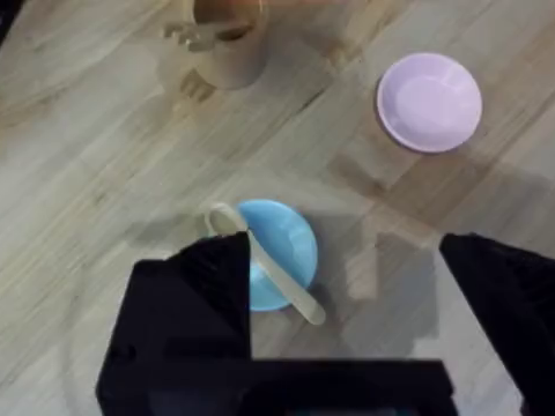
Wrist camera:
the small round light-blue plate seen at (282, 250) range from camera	30.3 cm
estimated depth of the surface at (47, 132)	30.7 cm
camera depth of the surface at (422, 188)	32.7 cm
